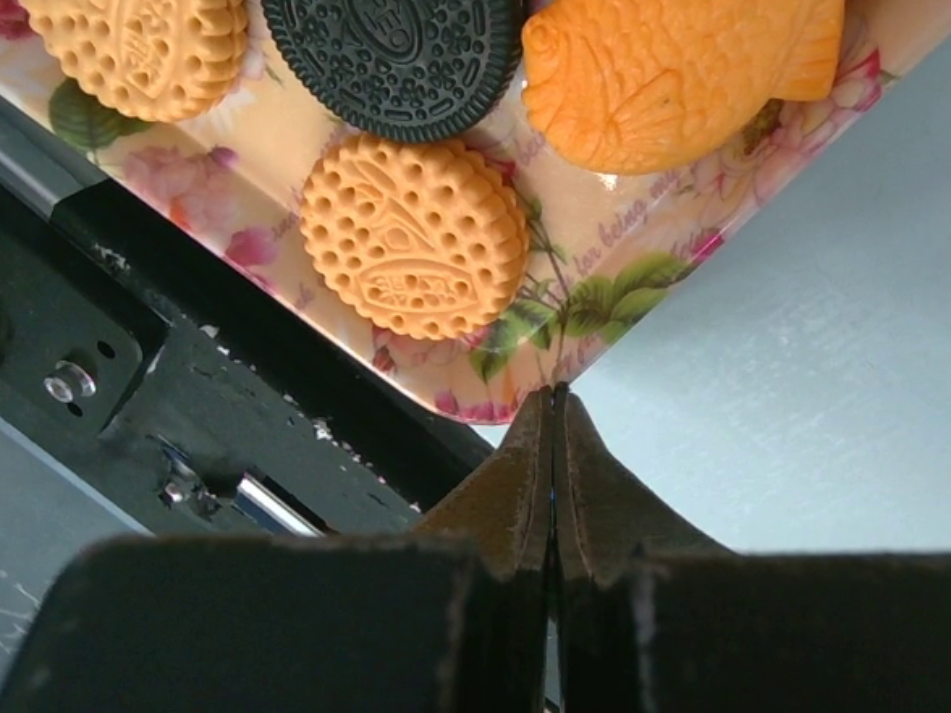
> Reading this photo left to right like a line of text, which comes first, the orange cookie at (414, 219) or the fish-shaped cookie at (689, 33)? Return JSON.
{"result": "the orange cookie"}
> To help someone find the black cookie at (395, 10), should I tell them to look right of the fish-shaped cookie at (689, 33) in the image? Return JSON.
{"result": "no"}
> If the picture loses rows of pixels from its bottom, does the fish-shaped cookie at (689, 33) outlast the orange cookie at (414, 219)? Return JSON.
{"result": "yes"}
